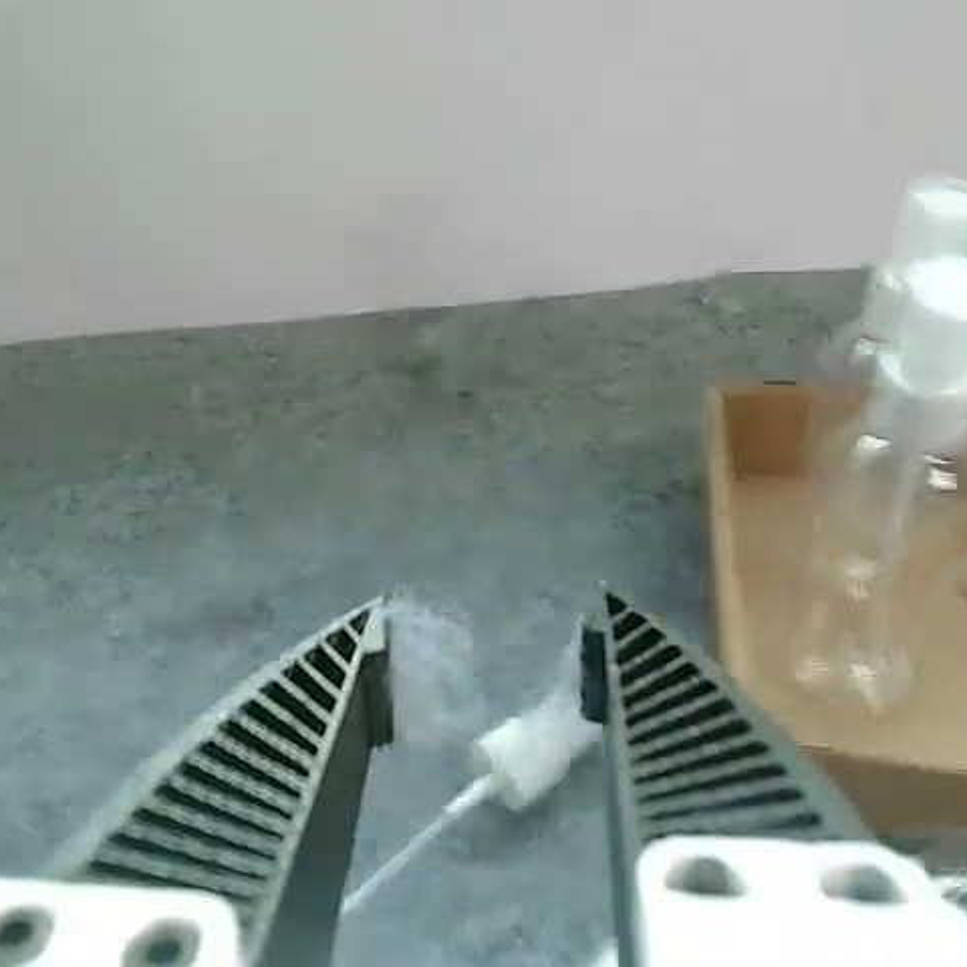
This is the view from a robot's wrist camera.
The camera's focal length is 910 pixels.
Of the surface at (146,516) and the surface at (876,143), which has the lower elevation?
the surface at (146,516)
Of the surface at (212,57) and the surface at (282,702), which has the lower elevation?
the surface at (212,57)
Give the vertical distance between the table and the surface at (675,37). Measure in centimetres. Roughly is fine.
~12 cm
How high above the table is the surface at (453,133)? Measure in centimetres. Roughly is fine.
~9 cm
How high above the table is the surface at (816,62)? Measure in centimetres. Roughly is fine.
~10 cm
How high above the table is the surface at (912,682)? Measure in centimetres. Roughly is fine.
~0 cm
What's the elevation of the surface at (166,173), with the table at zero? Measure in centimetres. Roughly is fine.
~8 cm
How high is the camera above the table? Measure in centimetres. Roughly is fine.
~26 cm
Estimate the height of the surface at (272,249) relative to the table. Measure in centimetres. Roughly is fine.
~4 cm
